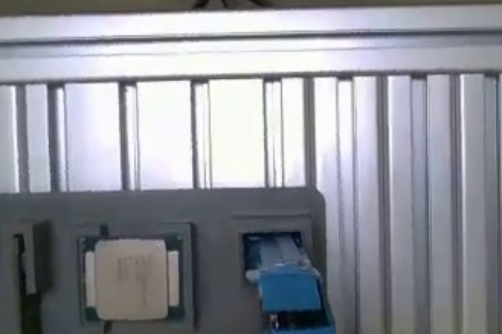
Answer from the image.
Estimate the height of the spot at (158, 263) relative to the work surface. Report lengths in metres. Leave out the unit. 0.020
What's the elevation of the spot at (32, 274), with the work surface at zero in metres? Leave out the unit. 0.027
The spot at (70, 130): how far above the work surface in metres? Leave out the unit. 0.000
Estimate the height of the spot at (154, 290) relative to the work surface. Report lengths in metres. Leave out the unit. 0.020
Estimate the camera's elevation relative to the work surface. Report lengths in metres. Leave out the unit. 0.327
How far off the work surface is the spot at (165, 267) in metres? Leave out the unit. 0.020
